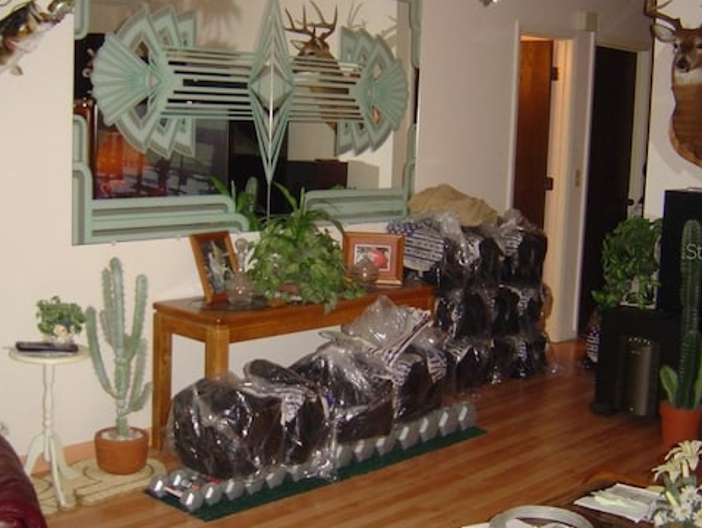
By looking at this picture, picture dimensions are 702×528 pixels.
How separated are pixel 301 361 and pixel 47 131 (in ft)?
4.85

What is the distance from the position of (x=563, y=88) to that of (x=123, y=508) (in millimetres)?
4286

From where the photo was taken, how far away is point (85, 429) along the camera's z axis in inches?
163

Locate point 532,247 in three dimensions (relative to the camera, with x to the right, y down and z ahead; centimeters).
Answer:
(107, -10, 570)

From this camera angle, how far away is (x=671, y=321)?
16.0 feet

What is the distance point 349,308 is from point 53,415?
1444 mm

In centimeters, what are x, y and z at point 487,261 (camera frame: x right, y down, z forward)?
(76, -1, 538)

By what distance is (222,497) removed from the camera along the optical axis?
12.2 feet

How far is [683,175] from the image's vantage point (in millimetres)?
5538

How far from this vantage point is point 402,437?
440 cm

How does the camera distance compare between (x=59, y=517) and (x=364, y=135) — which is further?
(x=364, y=135)

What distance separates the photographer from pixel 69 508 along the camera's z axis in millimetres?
3607

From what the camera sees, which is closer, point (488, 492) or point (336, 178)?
point (488, 492)

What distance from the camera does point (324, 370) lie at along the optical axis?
4.20m

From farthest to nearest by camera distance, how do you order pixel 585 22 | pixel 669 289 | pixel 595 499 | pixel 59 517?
pixel 585 22
pixel 669 289
pixel 59 517
pixel 595 499

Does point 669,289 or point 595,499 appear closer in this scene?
point 595,499

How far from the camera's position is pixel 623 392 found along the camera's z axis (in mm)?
5032

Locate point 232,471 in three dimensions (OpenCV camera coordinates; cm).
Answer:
(-46, 80, 372)

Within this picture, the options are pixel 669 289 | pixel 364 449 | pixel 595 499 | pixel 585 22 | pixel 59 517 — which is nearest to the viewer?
pixel 595 499

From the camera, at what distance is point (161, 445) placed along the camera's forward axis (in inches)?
168

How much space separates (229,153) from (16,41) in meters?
1.17

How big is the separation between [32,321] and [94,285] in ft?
1.05

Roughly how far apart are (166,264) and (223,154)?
58 centimetres
